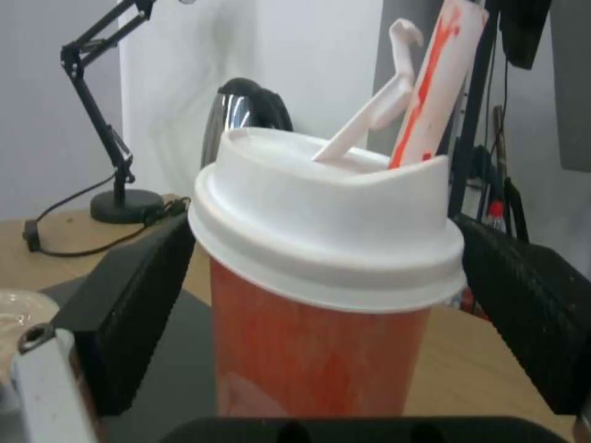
What's the additional depth of the surface at (121, 154) compared with the surface at (117, 291)? Answer in mm. Digits only.
=> 573
For this image, is the camera closer to the surface at (532, 211) or not, when compared with the surface at (101, 377)?
=> no
Distance of the surface at (522, 350) relative to the surface at (117, 291)? Answer in mm. Digits only.
=> 113
distance from the surface at (89, 373) to the surface at (101, 377)? Answer in mm. Digits only.
=> 3
For this image, determine the depth of the surface at (89, 373). Answer in mm. Digits only.
=> 68
what depth is the surface at (522, 350) at
Answer in mm. Digits only.
=> 85
Estimate, in the real 3D scene, the distance from the surface at (105, 279) to the surface at (532, 211). Answer in mm. Digits only.
=> 2582
